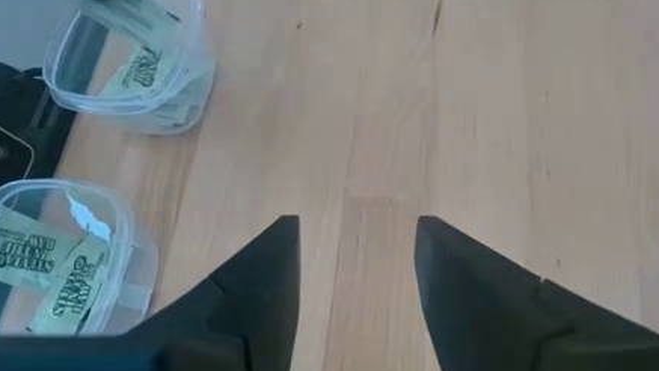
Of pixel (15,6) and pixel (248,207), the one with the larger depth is pixel (15,6).
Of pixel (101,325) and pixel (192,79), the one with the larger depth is pixel (192,79).
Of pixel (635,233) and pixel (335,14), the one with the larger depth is pixel (335,14).
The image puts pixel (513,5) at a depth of 30cm.
